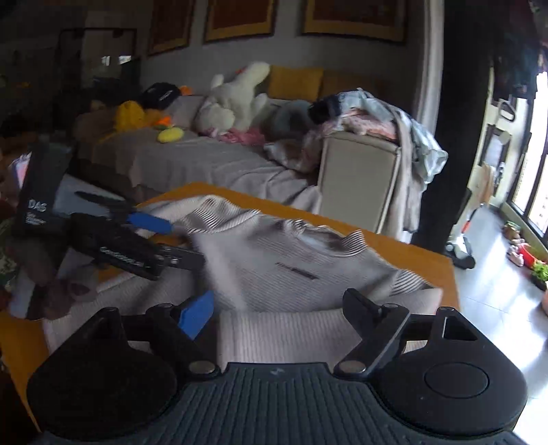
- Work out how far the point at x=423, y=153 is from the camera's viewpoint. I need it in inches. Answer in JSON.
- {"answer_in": 32.6}
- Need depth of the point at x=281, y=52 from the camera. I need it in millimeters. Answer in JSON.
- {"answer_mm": 1479}
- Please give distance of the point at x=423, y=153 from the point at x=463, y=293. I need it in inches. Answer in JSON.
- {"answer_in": 35.2}
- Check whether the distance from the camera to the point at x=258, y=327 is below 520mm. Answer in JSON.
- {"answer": true}
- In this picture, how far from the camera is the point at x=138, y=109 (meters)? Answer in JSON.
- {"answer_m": 1.670}
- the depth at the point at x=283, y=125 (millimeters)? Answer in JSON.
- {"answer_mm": 1358}
